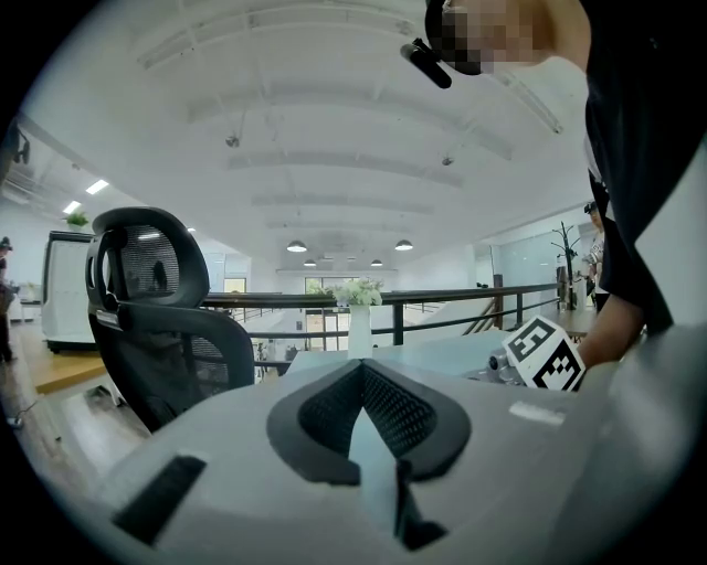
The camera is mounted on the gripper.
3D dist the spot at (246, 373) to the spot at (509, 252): 19ft.
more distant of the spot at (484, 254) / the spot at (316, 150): The spot at (484, 254).
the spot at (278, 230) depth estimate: 17ft.
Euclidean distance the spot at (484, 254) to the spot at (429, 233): 6ft.
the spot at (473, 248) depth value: 13ft.
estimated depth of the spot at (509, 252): 13ft.
